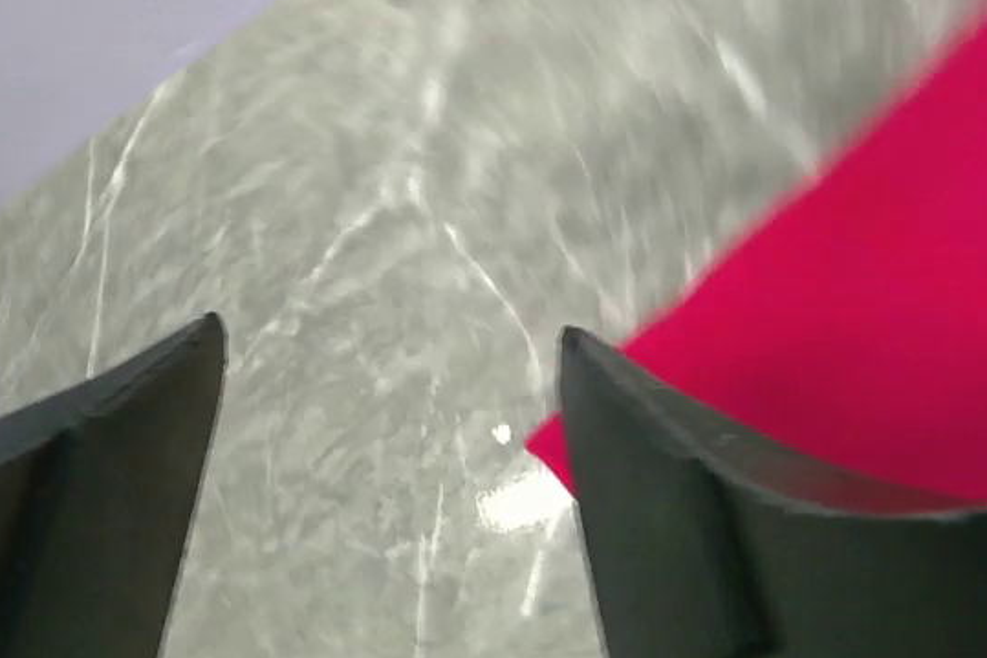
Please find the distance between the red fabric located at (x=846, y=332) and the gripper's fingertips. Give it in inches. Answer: 7
